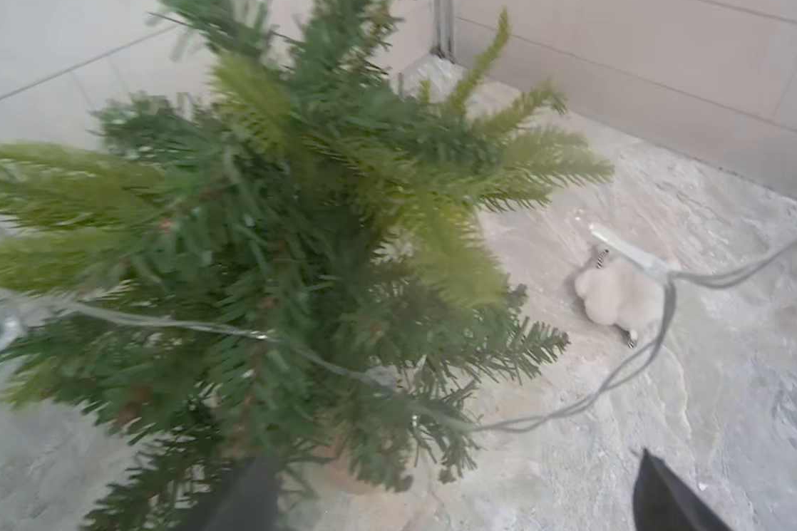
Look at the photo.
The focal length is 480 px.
[request] If you push the tree sideways from its right side, as seen from the camera, does it move away from the gripper or toward the gripper?
[reply] away from the gripper
[request] Which way should the gripper drift, left or right, to bump into the tree?
[reply] left
